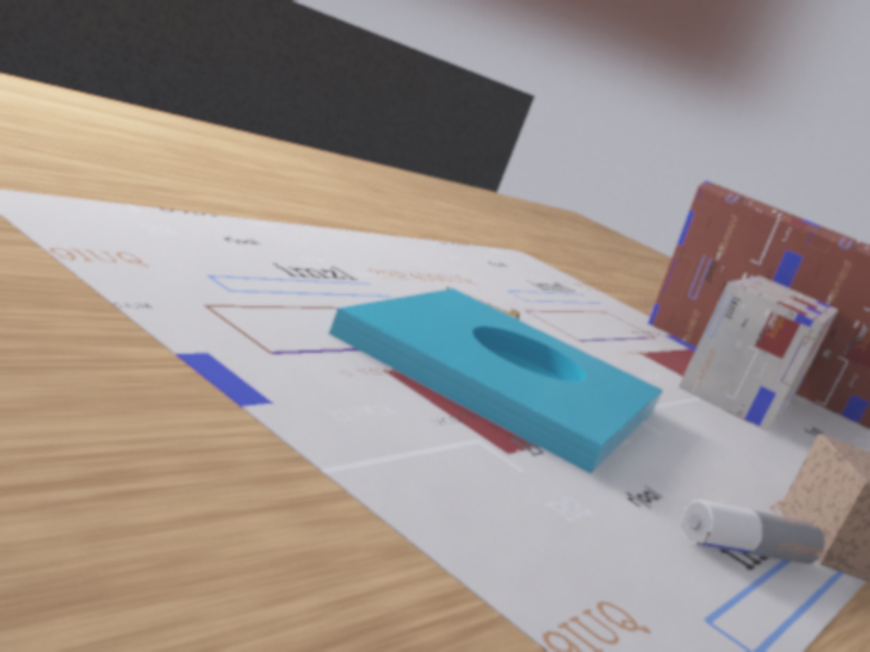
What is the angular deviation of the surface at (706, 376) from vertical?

0°

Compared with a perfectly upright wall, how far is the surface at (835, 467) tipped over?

1°

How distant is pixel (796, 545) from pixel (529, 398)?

102 mm

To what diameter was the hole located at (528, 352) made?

53 mm

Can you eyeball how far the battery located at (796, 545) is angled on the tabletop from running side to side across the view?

18°

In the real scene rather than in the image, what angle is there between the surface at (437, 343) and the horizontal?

0°

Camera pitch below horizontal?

15°

